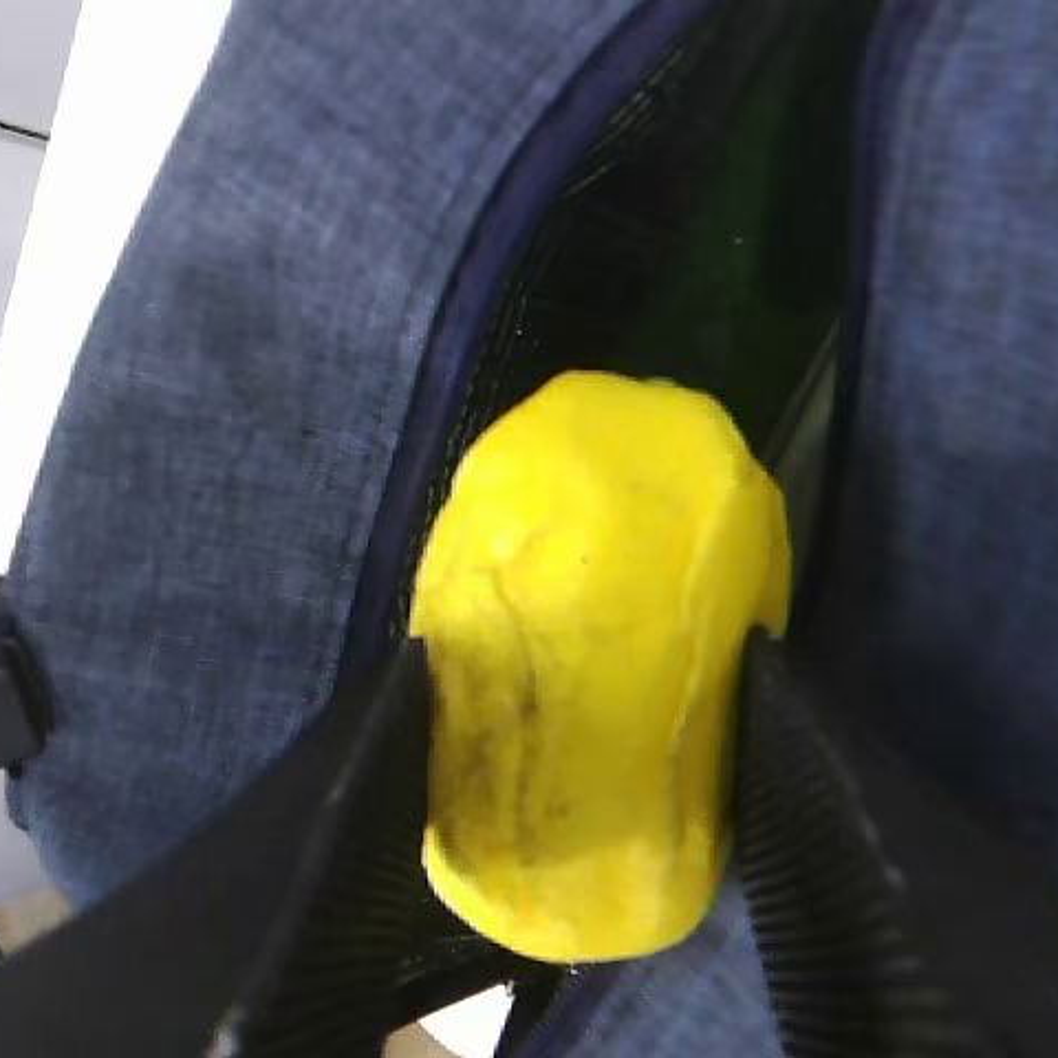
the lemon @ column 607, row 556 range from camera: 10.6 cm
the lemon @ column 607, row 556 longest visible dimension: 6.2 cm
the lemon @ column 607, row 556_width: 3.6 cm
